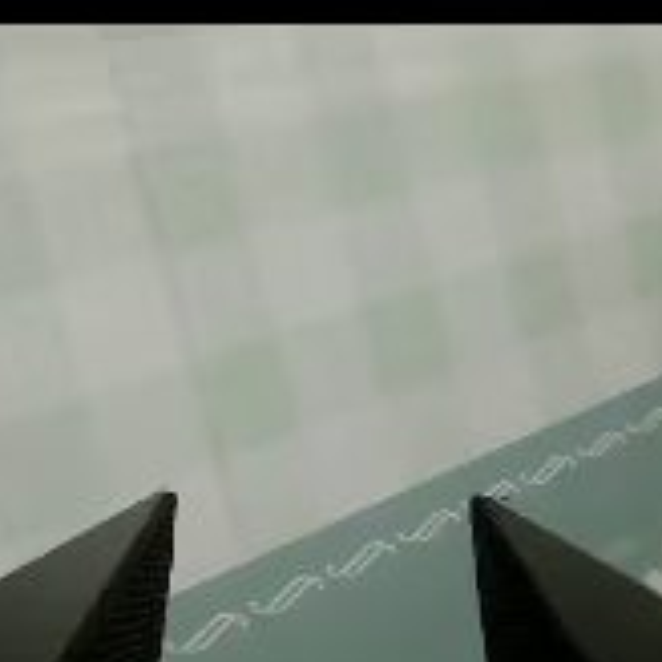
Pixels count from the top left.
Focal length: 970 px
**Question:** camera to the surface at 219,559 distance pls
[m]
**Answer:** 0.352 m, roughly.

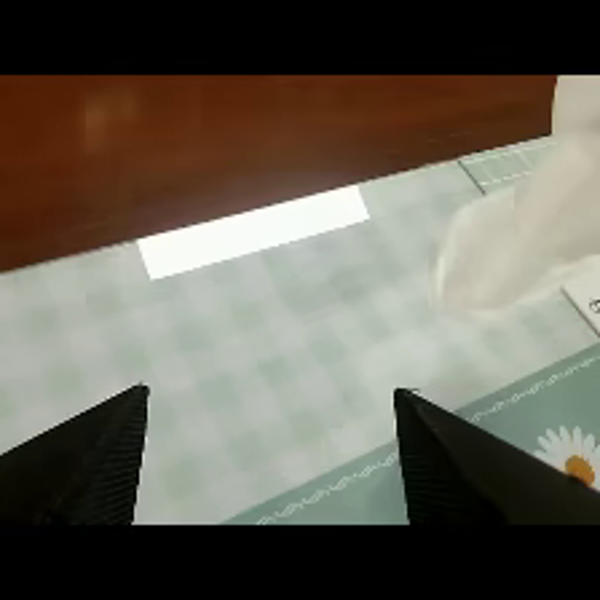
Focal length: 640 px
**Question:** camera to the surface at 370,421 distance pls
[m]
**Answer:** 0.763 m, roughly.

